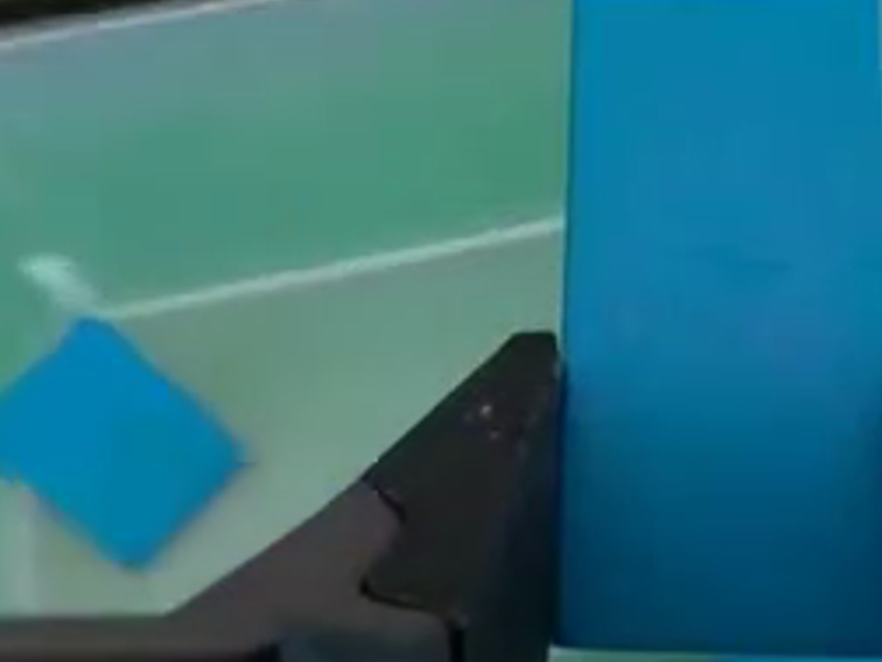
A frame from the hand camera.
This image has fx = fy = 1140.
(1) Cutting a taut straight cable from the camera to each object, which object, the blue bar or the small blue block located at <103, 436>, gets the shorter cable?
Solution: the blue bar
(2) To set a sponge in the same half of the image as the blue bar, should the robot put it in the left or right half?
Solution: right
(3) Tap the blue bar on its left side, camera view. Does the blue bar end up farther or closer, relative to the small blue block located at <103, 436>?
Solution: farther
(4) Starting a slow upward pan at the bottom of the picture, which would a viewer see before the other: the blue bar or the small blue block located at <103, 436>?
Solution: the small blue block
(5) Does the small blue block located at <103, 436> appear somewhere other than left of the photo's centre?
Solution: no
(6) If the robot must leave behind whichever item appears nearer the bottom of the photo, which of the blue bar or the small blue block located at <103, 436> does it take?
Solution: the blue bar
